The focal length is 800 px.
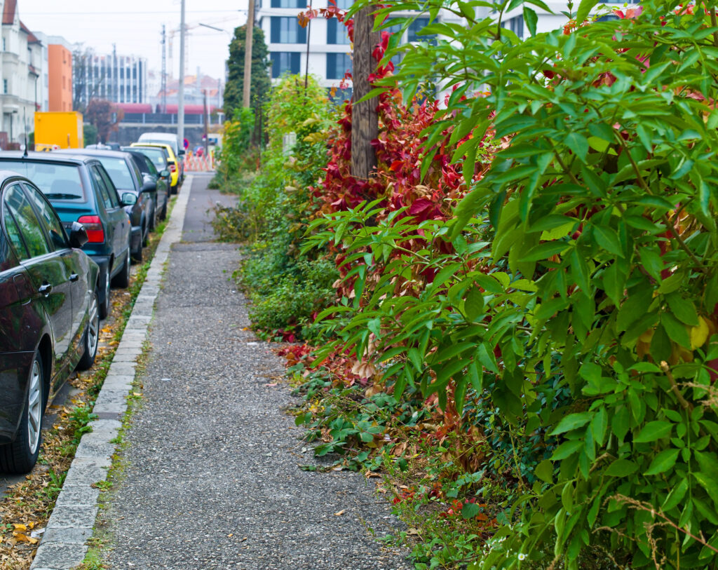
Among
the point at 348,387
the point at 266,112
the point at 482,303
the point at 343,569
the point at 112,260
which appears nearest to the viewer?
the point at 482,303

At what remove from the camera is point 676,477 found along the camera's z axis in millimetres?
2105

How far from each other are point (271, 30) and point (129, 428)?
72.2 metres

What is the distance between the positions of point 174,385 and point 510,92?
531 centimetres

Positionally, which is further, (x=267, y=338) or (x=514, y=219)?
(x=267, y=338)

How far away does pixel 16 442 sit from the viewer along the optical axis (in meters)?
4.64

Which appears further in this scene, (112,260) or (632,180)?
(112,260)

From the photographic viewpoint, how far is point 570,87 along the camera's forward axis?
72.5 inches

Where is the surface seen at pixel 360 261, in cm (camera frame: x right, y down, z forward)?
(1, -18, 638)

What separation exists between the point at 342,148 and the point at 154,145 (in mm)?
26128

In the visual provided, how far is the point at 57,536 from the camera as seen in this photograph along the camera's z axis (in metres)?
3.88

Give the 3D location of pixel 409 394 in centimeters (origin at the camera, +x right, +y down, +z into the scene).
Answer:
(35, 75, 550)

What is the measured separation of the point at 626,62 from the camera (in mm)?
1903

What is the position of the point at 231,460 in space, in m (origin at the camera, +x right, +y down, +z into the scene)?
(-0.80, 1.10, 5.01)

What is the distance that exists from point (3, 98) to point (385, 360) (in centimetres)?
7123

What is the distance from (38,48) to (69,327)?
272ft

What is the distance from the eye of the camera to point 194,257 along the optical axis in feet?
46.0

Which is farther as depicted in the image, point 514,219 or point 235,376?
point 235,376

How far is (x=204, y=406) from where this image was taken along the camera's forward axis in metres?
6.09

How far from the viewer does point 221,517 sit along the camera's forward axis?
13.8 ft

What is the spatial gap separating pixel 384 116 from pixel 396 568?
4.87m

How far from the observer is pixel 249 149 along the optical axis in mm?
28859

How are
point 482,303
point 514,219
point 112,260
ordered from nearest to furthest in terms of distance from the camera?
1. point 514,219
2. point 482,303
3. point 112,260
